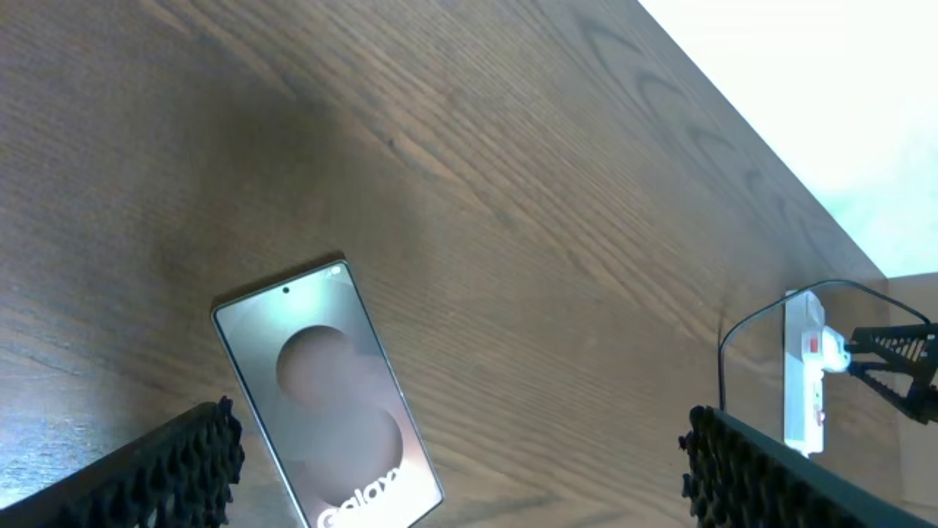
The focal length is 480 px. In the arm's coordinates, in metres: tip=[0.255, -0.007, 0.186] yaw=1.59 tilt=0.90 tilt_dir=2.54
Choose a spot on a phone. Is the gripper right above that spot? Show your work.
Phone: at (304, 349)
Going straight down, the gripper lands at: (251, 396)
Gap right in the image ~ 0.024 m
Gap up in the image ~ 0.025 m
Image right, in the arm's axes = (cos(yaw), sin(yaw)) = (cos(1.59), sin(1.59)) = (-0.019, 1.000)
Image up, in the arm's axes = (-sin(yaw), cos(yaw)) = (-1.000, -0.019)
Move = gap right * image right + gap up * image up = 0.024 * (-0.019, 1.000) + 0.025 * (-1.000, -0.019) = (-0.025, 0.024) m
New position = tip + move = (0.255, -0.007) + (-0.025, 0.024) = (0.230, 0.017) m
Length of the move = sqrt((-0.025)**2 + 0.024**2) = 0.035 m
Lined up (within 0.02 m)? 0.035 >= 0.02, so no
